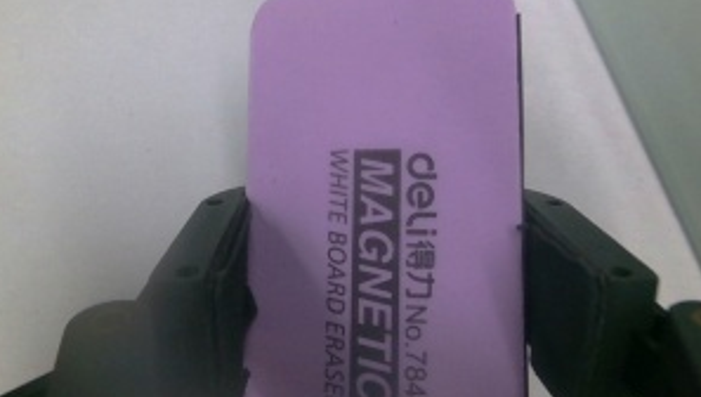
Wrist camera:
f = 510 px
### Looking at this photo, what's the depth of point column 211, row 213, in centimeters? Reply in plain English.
Point column 211, row 213 is at a depth of 8.4cm.

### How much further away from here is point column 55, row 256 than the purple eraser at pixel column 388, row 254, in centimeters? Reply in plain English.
Taking the purple eraser at pixel column 388, row 254 as the reference, point column 55, row 256 is farther away by 5.7cm.

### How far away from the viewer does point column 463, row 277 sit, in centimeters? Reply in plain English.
The camera is separated from point column 463, row 277 by 7.7cm.

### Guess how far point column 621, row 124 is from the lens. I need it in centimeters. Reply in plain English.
Point column 621, row 124 is at a depth of 14.7cm.

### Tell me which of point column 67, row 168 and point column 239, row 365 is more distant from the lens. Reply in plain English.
Between point column 239, row 365 and point column 67, row 168, the one that lies farther from the camera is point column 67, row 168.

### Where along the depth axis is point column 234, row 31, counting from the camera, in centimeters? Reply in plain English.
Along the camera's viewing axis, point column 234, row 31 is 15.6cm out.

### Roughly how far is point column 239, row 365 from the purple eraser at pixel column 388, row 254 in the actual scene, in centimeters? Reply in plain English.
The distance of point column 239, row 365 from the purple eraser at pixel column 388, row 254 is about 2.8cm.

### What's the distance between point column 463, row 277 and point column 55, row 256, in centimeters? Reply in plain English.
The actual distance between point column 463, row 277 and point column 55, row 256 is close to 11.3cm.

